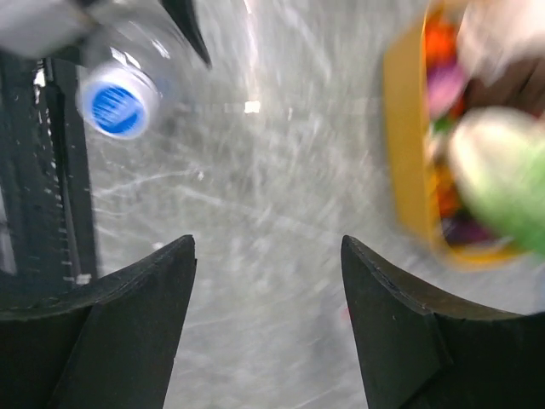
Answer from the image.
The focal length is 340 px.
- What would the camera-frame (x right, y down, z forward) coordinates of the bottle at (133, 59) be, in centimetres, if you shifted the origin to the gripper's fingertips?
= (-7.3, -9.5, 2.9)
